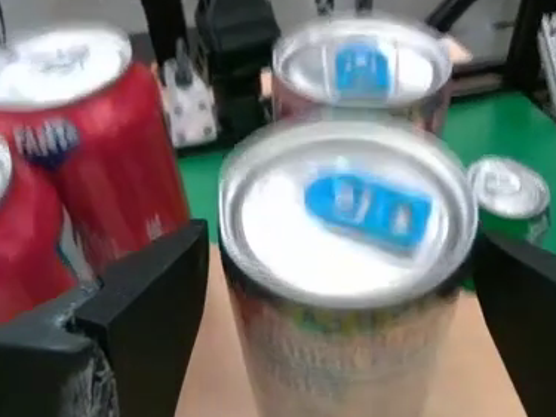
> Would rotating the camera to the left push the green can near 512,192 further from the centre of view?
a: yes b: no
a
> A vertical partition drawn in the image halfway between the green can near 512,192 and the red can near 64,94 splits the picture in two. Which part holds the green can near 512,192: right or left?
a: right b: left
a
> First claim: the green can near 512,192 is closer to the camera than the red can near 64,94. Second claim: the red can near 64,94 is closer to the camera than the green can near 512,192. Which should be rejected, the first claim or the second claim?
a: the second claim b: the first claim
b
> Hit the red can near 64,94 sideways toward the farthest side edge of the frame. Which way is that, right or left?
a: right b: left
a
